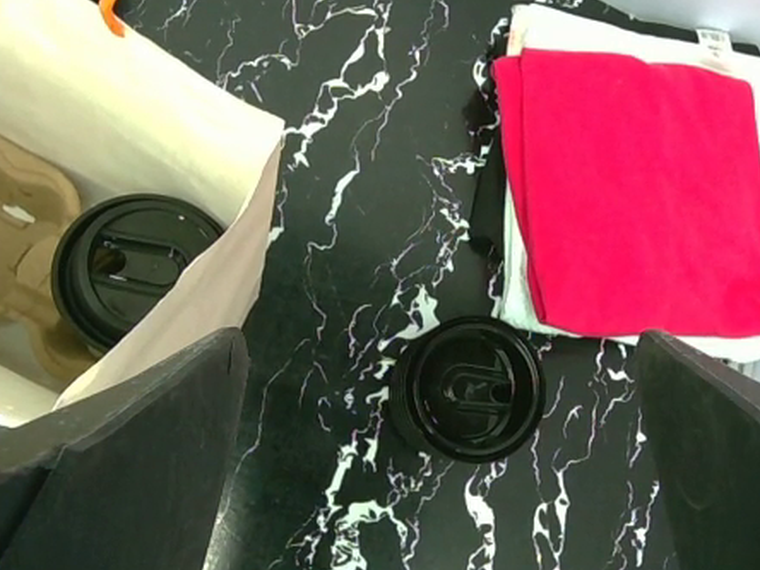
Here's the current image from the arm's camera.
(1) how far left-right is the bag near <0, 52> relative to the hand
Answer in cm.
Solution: 18.6 left
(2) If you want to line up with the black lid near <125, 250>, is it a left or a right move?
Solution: left
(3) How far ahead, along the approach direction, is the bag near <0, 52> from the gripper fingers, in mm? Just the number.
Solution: 166
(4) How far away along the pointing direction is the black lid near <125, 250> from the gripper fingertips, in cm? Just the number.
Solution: 13.2
